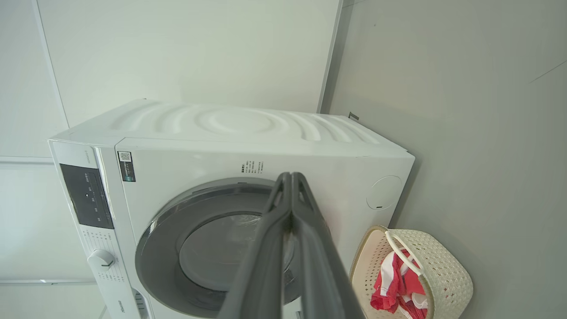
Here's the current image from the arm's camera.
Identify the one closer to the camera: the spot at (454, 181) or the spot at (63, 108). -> The spot at (454, 181).
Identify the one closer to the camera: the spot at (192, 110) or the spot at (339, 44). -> The spot at (192, 110).
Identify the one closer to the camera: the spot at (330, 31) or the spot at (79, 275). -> The spot at (330, 31).
